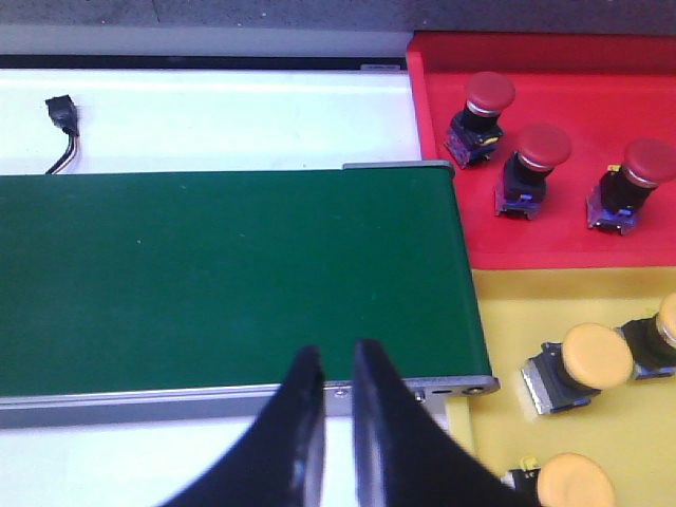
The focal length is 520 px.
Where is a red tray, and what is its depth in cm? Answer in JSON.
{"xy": [602, 87], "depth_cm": 50.7}
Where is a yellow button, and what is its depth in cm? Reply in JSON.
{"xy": [597, 356], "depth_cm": 29.1}
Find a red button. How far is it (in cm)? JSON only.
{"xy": [489, 90], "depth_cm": 39.5}
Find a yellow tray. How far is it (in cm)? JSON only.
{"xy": [625, 432], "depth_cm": 34.2}
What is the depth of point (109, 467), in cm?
32.9
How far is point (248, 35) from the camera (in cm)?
48.4
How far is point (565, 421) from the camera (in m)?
0.345
